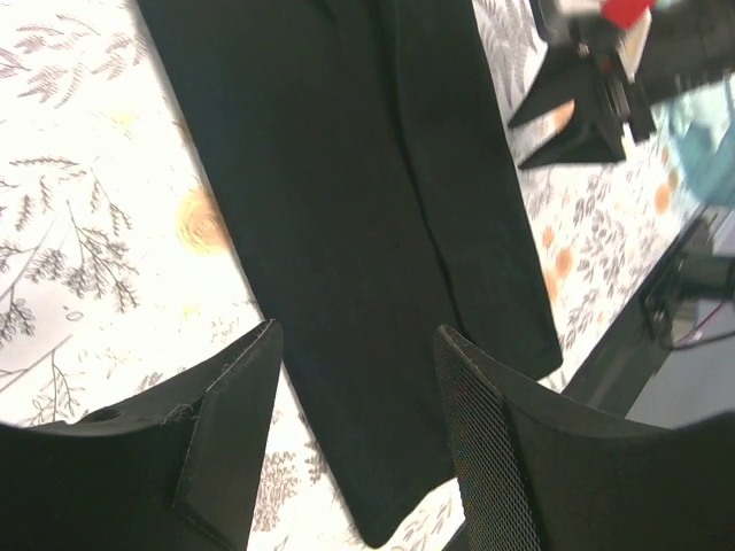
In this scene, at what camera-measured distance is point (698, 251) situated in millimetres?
590

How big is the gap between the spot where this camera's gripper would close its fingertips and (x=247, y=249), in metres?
0.14

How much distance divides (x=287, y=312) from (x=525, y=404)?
22.1cm

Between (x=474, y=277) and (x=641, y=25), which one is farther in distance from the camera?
(x=474, y=277)

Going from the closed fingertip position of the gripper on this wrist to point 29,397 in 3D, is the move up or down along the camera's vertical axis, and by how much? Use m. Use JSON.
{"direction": "down", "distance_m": 0.040}

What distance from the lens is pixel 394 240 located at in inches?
13.05

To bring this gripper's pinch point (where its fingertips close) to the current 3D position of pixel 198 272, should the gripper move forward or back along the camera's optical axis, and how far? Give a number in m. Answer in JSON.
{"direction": "forward", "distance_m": 0.109}

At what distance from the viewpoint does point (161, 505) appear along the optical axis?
63 millimetres

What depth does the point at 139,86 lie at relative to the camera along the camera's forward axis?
235 millimetres

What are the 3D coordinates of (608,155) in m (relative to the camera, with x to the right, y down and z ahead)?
(0.188, -0.093, 0.335)

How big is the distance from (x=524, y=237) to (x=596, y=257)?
0.13m

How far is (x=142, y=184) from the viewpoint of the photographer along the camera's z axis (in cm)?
23.9

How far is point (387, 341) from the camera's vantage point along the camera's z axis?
13.20 inches

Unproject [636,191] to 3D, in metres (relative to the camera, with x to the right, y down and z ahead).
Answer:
(0.329, -0.105, 0.527)

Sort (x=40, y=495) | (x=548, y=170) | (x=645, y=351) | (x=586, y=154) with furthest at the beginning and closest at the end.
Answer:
(x=645, y=351)
(x=548, y=170)
(x=586, y=154)
(x=40, y=495)

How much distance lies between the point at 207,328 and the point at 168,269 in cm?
4.1

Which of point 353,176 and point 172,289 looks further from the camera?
point 353,176

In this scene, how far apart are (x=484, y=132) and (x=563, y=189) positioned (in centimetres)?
12.9

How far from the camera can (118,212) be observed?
0.768 feet

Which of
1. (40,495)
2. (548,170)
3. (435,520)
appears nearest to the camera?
(40,495)

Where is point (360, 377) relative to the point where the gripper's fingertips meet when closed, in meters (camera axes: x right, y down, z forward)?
(0.003, 0.052, 0.175)

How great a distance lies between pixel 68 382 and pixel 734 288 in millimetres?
675

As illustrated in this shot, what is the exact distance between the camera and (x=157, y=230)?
24.5cm

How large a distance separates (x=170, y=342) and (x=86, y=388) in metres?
0.05

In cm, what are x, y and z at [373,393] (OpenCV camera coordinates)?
(1.1, 8.3, 33.2)

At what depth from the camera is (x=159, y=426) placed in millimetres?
66

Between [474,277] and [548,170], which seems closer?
[474,277]
